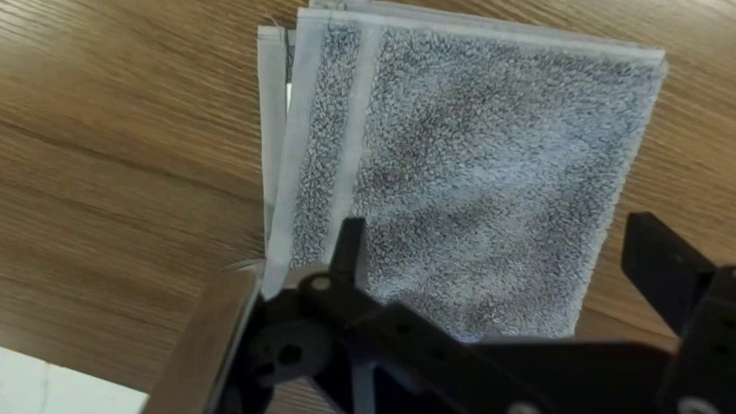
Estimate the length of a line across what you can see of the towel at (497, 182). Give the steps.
Real size ≈ 18.2 cm
Endpoints: (282, 152), (616, 199)
Size in the image = √((616 - 282)² + (199 - 152)²) = 337 px
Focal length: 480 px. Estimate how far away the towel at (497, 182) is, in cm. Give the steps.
Depth = focal length · real size / size in the image = 480 · 18.2 / 337 = 25.9 cm
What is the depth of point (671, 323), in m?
0.13
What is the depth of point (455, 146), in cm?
25.2
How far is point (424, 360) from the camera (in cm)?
8.2
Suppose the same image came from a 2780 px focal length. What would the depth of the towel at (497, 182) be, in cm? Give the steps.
Depth = focal length · real size / size in the image = 2780 · 18.2 / 337 = 150.1 cm
